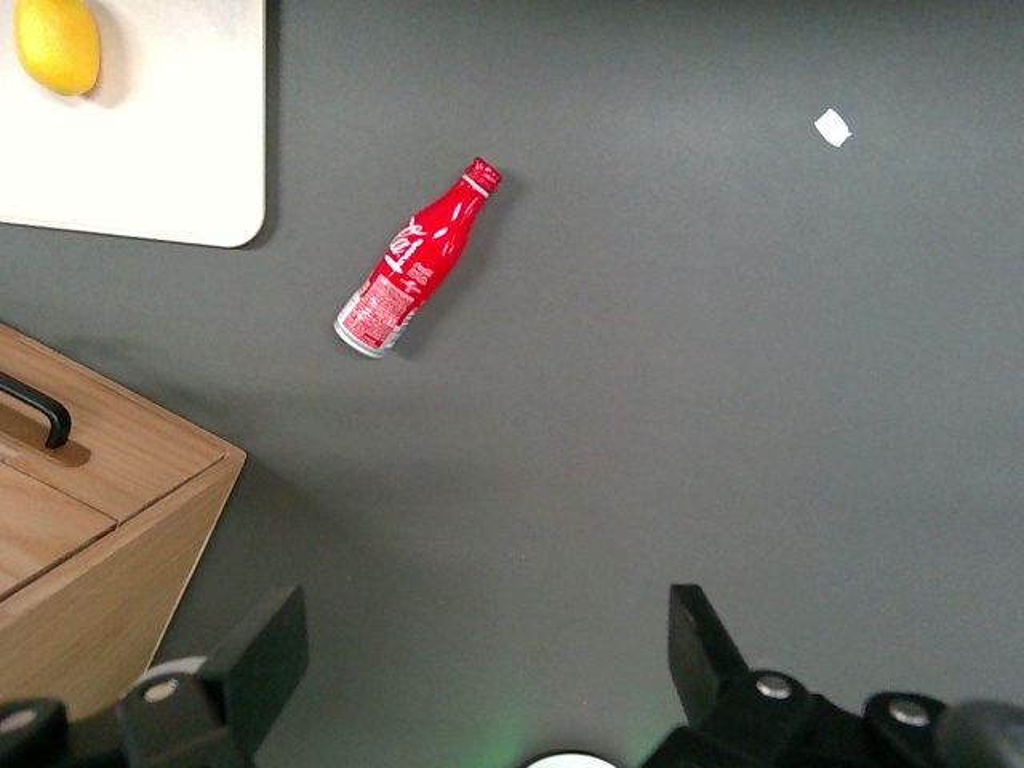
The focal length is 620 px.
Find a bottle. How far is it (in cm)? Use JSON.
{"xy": [424, 252], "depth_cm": 49.3}
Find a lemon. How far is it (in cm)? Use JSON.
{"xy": [55, 31], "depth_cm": 47.2}
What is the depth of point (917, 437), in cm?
56.7
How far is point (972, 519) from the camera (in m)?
0.585
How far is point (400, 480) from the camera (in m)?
0.599
